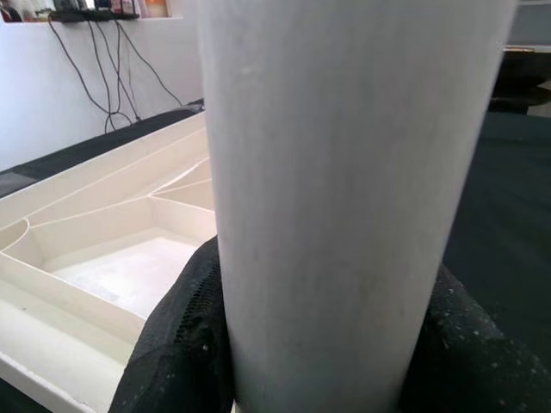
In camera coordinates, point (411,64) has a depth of 4.4 centimetres.
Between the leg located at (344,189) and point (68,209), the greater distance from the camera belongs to point (68,209).
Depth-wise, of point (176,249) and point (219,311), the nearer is point (219,311).
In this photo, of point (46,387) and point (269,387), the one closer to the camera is point (269,387).
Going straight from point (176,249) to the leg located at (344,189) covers 23.5 centimetres.
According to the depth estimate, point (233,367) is 6.5 centimetres from the camera.
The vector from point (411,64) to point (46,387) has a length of 17.4 centimetres.
